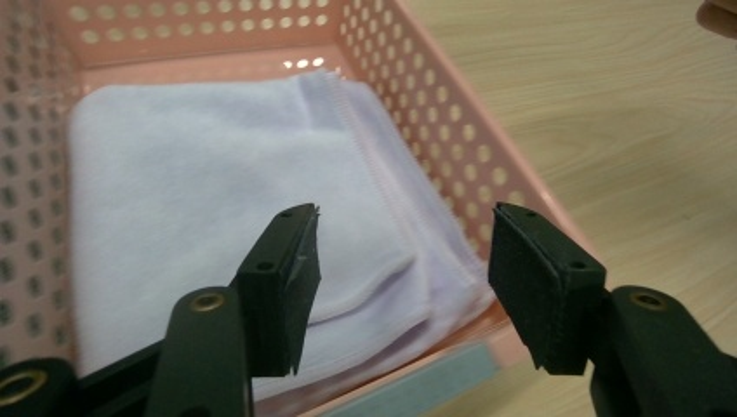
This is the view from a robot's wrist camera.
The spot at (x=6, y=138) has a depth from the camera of 15 centimeters.
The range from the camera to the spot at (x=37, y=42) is 21 centimeters.
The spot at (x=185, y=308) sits 6 centimeters from the camera.
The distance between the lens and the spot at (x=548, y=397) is 21 centimeters.
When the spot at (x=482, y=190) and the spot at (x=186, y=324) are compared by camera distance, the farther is the spot at (x=482, y=190).
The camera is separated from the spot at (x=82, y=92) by 26 centimeters.
